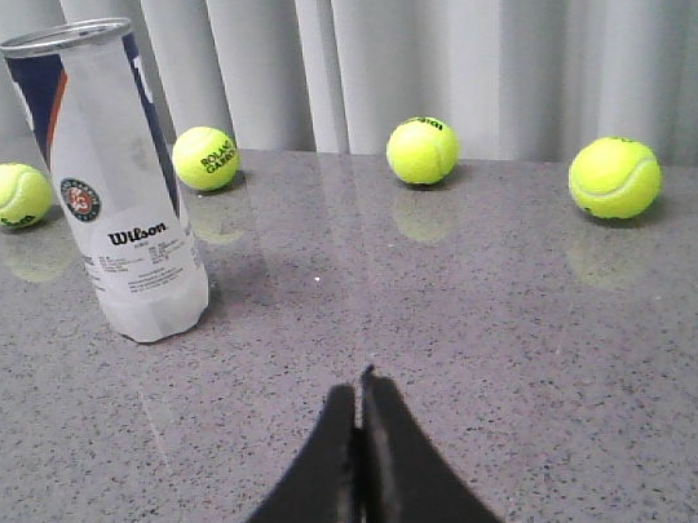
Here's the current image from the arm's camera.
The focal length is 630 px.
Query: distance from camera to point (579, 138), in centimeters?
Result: 64.5 cm
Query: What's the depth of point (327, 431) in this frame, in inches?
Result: 3.7 in
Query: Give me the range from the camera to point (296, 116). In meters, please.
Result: 0.755 m
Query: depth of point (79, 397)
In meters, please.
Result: 0.406 m
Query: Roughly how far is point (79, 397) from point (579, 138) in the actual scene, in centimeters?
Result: 51.3 cm
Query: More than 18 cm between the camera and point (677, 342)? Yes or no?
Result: yes
